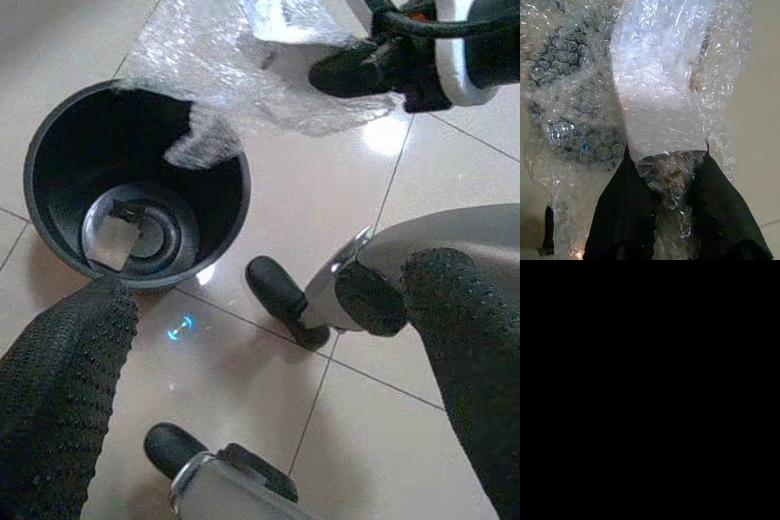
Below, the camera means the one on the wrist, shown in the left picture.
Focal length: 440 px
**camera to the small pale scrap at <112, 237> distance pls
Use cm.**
Approximately 66.6 cm

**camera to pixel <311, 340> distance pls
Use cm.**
Approximately 71.1 cm

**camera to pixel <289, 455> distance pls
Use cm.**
Approximately 68.9 cm

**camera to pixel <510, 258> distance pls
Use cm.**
Approximately 26.1 cm

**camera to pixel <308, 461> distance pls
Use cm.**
Approximately 69.3 cm

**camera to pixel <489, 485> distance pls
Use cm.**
Approximately 7.4 cm

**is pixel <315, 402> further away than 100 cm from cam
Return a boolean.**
False

